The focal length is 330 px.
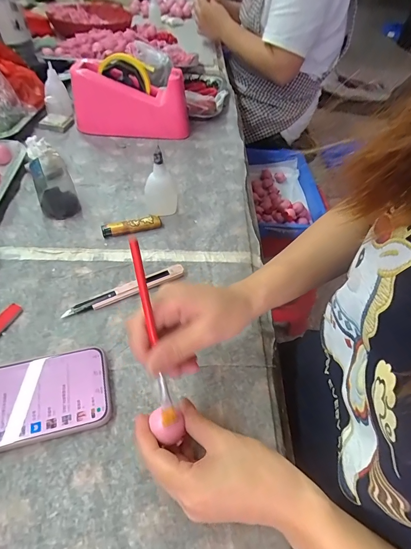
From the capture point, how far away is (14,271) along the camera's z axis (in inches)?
15.95

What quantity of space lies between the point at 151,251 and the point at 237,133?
13.86 inches

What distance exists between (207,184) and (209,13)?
759 mm

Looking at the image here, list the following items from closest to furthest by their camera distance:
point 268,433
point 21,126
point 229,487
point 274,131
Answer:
1. point 229,487
2. point 268,433
3. point 21,126
4. point 274,131

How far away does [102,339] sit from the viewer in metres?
0.351

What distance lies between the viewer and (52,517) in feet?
0.830

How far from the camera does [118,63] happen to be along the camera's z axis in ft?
1.897

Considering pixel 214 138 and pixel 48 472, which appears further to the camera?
pixel 214 138

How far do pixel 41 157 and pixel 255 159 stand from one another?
2.405 ft

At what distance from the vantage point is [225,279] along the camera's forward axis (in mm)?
413

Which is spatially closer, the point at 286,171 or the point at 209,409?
the point at 209,409

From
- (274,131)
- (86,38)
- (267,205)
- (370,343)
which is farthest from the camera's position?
(274,131)

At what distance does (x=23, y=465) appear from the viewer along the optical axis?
0.899 ft

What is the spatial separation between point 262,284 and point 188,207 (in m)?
0.248

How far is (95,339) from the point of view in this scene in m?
0.350

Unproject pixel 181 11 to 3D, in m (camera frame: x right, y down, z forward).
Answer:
(-0.088, -0.977, 1.231)

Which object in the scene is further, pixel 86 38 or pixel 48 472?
pixel 86 38

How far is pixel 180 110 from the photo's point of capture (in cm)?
64.7

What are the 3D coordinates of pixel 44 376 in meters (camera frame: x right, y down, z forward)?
(-0.152, 0.095, 0.311)

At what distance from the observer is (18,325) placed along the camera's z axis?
1.168 feet

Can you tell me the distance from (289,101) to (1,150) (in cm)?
85.5

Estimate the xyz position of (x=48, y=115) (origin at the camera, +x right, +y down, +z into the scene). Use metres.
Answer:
(-0.301, -0.305, 0.637)

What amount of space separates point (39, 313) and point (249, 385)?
0.790 feet
